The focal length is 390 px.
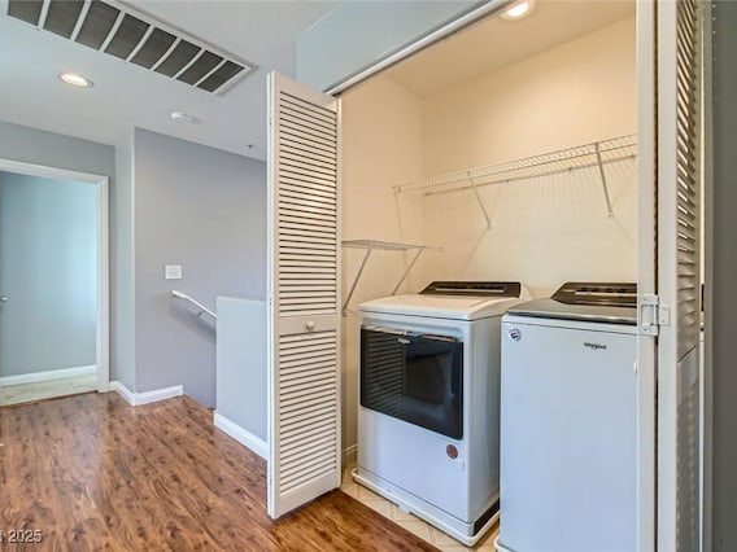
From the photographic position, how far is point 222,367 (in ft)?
9.64

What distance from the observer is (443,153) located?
8.61ft

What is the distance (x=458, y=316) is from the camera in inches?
64.4

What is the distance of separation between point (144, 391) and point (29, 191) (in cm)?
254

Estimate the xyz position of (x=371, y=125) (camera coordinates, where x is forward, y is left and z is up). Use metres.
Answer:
(2.42, -0.03, 0.94)

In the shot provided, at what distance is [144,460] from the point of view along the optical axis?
94.3 inches

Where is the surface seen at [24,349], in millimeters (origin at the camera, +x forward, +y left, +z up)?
(4152, 3526, -754)

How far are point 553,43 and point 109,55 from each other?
7.81ft

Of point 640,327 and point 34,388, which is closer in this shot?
point 640,327

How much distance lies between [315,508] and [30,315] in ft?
13.3

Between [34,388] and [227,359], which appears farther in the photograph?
[34,388]

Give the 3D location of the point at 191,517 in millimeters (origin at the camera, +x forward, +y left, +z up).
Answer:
(1823, 808, -1111)

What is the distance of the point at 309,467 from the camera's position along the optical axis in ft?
6.26

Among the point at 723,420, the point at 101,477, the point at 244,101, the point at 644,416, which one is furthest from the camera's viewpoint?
the point at 244,101

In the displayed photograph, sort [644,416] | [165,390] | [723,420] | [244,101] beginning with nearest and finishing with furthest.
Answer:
[644,416]
[723,420]
[244,101]
[165,390]

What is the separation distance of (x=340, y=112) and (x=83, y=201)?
400cm

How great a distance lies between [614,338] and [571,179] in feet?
3.69

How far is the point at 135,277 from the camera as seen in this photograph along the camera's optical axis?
10.9 feet

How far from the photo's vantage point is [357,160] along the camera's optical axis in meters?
2.33

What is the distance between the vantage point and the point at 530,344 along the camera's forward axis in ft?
4.71

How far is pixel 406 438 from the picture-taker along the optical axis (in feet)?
6.11

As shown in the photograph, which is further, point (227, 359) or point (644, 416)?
point (227, 359)

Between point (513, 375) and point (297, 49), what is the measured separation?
1903 millimetres
